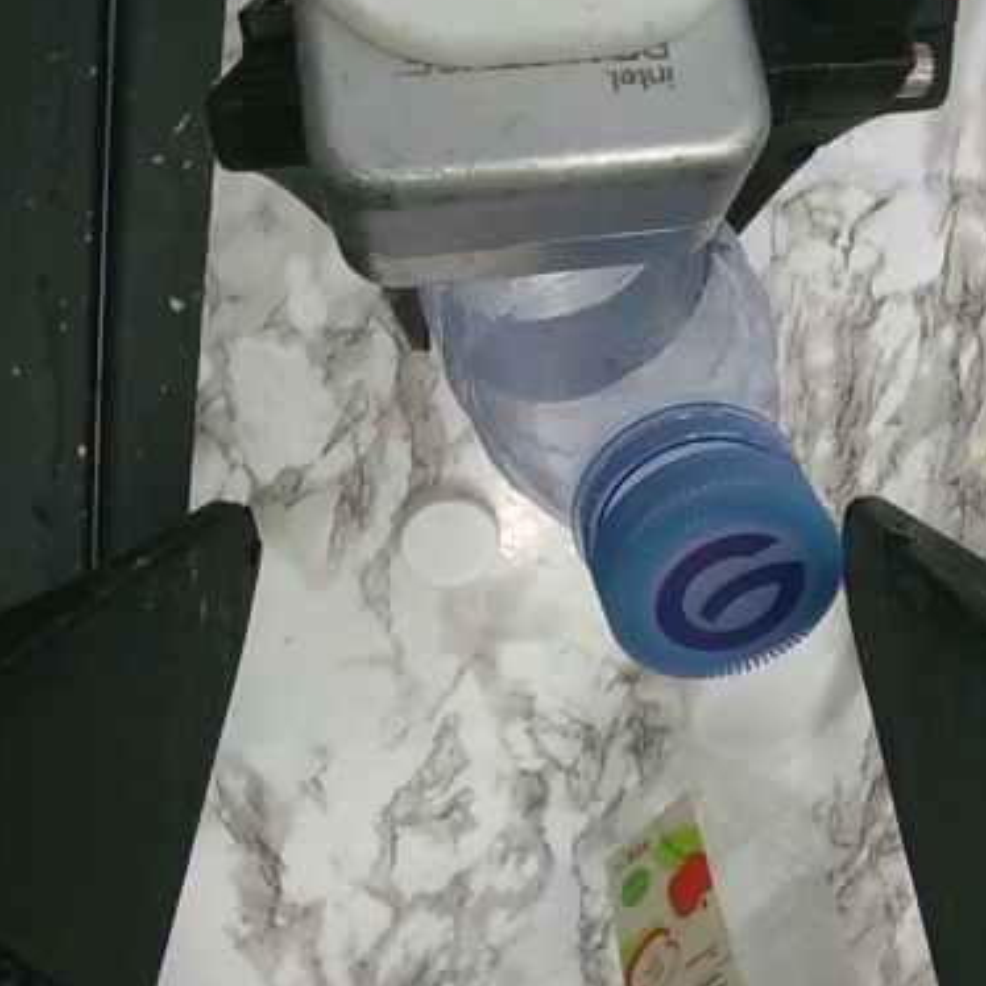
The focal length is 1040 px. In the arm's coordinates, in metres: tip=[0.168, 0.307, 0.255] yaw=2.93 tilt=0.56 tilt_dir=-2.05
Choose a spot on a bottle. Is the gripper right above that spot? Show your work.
Bottle: pixel (581, 367)
Where the gripper would land: (544, 521)
Gap right in the picture ~ 0.007 m
Gap up in the picture ~ 0.020 m
Picture right, in the arm's axes = (cos(yaw), sin(yaw)) = (cos(2.93), sin(2.93)) = (-0.978, 0.210)
Picture up, in the arm's axes = (-sin(yaw), cos(yaw)) = (-0.210, -0.978)
Move = gap right * picture right + gap up * picture up = 0.007 * (-0.978, 0.210) + 0.020 * (-0.210, -0.978) = (-0.011, -0.018) m
Target = tip + move = (0.168, 0.307) + (-0.011, -0.018) = (0.157, 0.289) m
Distance to move = sqrt((-0.011)**2 + (-0.018)**2) = 0.021 m
Lined up (within 0.02 m)? 0.021 >= 0.02, so no
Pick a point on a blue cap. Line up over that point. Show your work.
Blue cap: pixel (718, 586)
Where the gripper would land: (544, 521)
Gap right in the picture ~ 0.018 m
Gap up in the picture ~ 0.001 m
Picture right, in the arm's axes = (cos(yaw), sin(yaw)) = (cos(2.93), sin(2.93)) = (-0.978, 0.210)
Picture up, in the arm's axes = (-sin(yaw), cos(yaw)) = (-0.210, -0.978)
Move = gap right * picture right + gap up * picture up = 0.018 * (-0.978, 0.210) + 0.001 * (-0.210, -0.978) = (-0.018, 0.003) m
Target = tip + move = (0.168, 0.307) + (-0.018, 0.003) = (0.150, 0.310) m
Distance to move = sqrt((-0.018)**2 + 0.003**2) = 0.018 m
Lined up before the move (within 0.02 m)? 0.018 < 0.02, so yes
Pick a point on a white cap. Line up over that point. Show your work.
White cap: pixel (449, 531)
Where the gripper would land: (544, 521)
Gap right in the picture ~ -0.012 m
Gap up in the picture ~ -0.121 m
Picture right, in the arm's axes = (cos(yaw), sin(yaw)) = (cos(2.93), sin(2.93)) = (-0.978, 0.210)
Picture up, in the arm's axes = (-sin(yaw), cos(yaw)) = (-0.210, -0.978)
Move = gap right * picture right + gap up * picture up = -0.012 * (-0.978, 0.210) + (-0.121) * (-0.210, -0.978) = (0.037, 0.116) m
Target = tip + move = (0.168, 0.307) + (0.037, 0.116) = (0.205, 0.423) m
Distance to move = sqrt(0.037**2 + 0.116**2) = 0.122 m
Lined up before the move (within 0.02 m)? 0.122 >= 0.02, so no
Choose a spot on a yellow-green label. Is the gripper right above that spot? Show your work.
Yellow-green label: pixel (673, 921)
Where the gripper would land: (544, 521)
Gap right in the picture ~ 0.064 m
Gap up in the picture ~ -0.263 m
Picture right, in the arm's axes = (cos(yaw), sin(yaw)) = (cos(2.93), sin(2.93)) = (-0.978, 0.210)
Picture up, in the arm's axes = (-sin(yaw), cos(yaw)) = (-0.210, -0.978)
Move = gap right * picture right + gap up * picture up = 0.064 * (-0.978, 0.210) + (-0.263) * (-0.210, -0.978) = (-0.007, 0.271) m
Target = tip + move = (0.168, 0.307) + (-0.007, 0.271) = (0.161, 0.578) m
Distance to move = sqrt((-0.007)**2 + 0.271**2) = 0.271 m
Lined up (within 0.02 m)? 0.271 >= 0.02, so no
